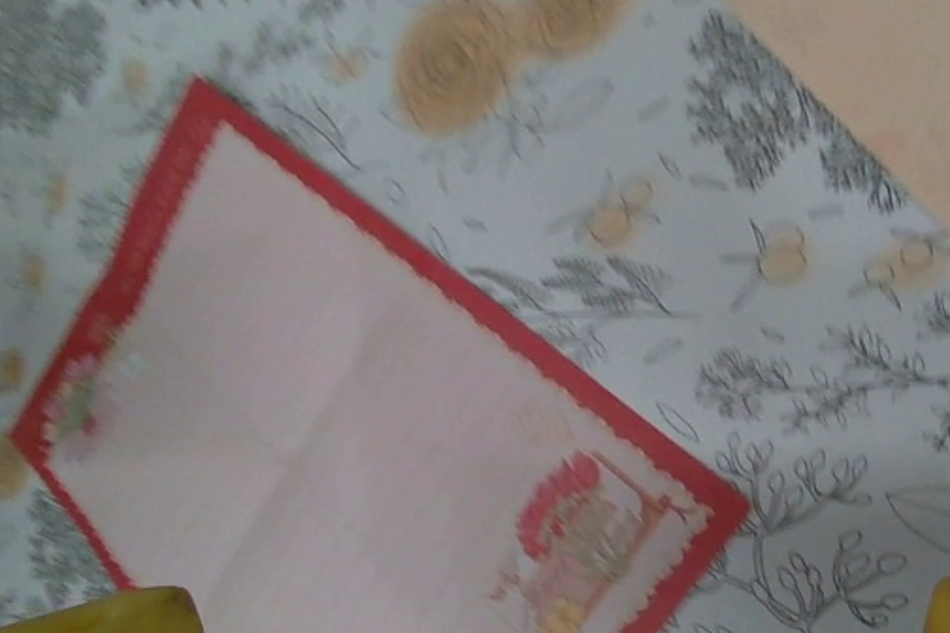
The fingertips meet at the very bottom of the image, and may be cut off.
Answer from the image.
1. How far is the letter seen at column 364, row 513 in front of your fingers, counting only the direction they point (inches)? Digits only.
4.5
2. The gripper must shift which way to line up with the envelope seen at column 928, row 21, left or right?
right
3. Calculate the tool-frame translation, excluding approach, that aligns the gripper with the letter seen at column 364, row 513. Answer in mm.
59 to the left, 73 down
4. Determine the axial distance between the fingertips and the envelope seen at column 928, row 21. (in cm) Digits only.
12.0
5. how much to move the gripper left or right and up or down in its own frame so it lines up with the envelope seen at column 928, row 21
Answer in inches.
3.5 to the right, 2.6 up
